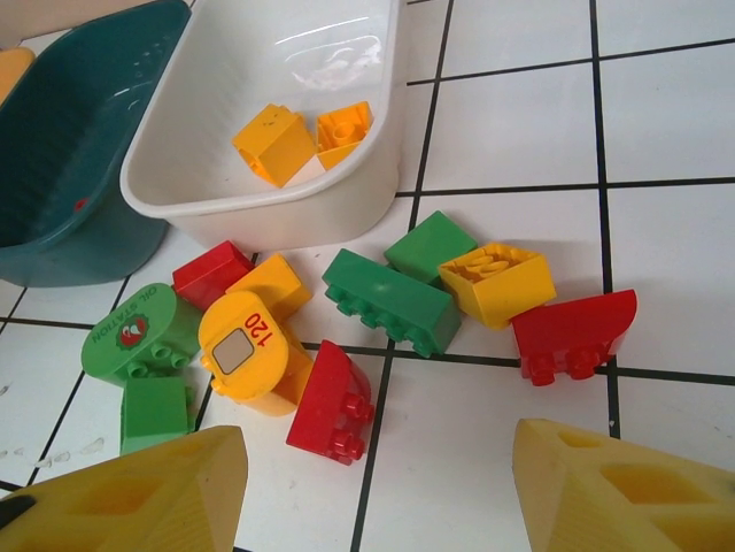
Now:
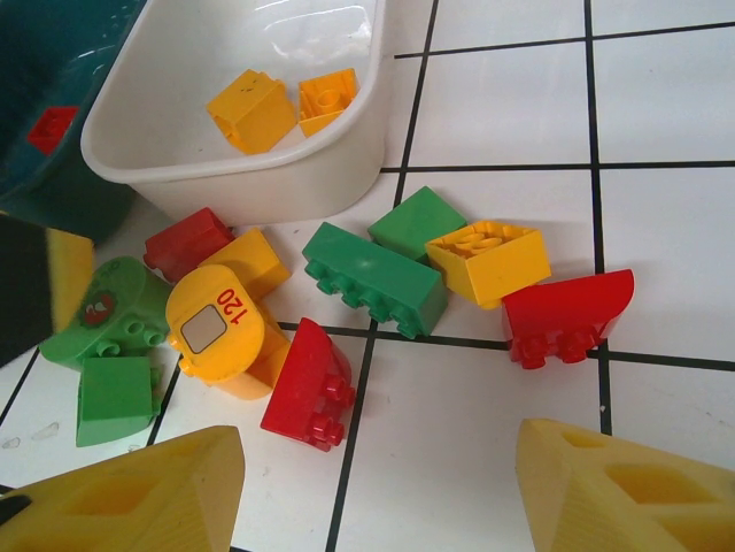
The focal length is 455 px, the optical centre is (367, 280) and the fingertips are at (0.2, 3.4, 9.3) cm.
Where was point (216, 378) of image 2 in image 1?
[245, 397]
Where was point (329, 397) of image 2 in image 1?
[349, 414]
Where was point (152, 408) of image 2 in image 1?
[187, 425]
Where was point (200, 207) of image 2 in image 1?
[222, 239]
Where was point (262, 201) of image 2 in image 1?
[284, 229]
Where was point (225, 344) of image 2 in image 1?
[253, 365]
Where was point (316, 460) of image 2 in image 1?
[338, 474]
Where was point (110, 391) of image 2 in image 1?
[149, 409]
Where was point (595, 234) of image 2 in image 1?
[603, 252]
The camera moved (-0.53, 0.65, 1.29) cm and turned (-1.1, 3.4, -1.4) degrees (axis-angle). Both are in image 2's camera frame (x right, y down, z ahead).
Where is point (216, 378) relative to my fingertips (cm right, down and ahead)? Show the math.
Match in image 1: (245, 397)
Lens distortion: small
Corrected for the turn = (245, 397) rotated by (1.1, -3.4, 1.4) degrees = (213, 386)
Parallax in y = 386 - 378 = 8 px, too small to triangulate
Depth ≈ 18.9 cm
Right of the camera = (x - centre x) · depth / focal length = (216 - 367) · 18.9 / 455 = -6.3 cm
Down from the camera = (y - centre y) · depth / focal length = (378 - 280) · 18.9 / 455 = 4.1 cm
Offset = (right, down, depth) - fingertips = (-6.3, 4.1, 18.9) - (0.2, 3.4, 9.3) = (-6.5, 0.7, 9.6) cm
Is that point where the fingertips would close? no
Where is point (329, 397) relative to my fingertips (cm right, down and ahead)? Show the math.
Match in image 1: (349, 414)
Lens distortion: small
Corrected for the turn = (349, 414) rotated by (1.1, -3.4, 1.4) degrees = (319, 404)
Parallax in x = 319 - 329 = -10 px
Pixels from centre = 319 - 367 = -48 px
Depth = (focal length · move right - pixels from centre · move ahead) / parallax = (455 · (-0.53) - (-48) · 1.29) / (-10) = (-241.15 - (-61.92)) / (-10) = -179.23 / (-10) = 17.9 cm
Right of the camera = (x - centre x) · depth / focal length = (329 - 367) · 17.9 / 455 = -1.5 cm
Down from the camera = (y - centre y) · depth / focal length = (397 - 280) · 17.9 / 455 = 4.6 cm
Offset = (right, down, depth) - fingertips = (-1.5, 4.6, 17.9) - (0.2, 3.4, 9.3) = (-1.7, 1.2, 8.6) cm
Is that point where the fingertips would close? no
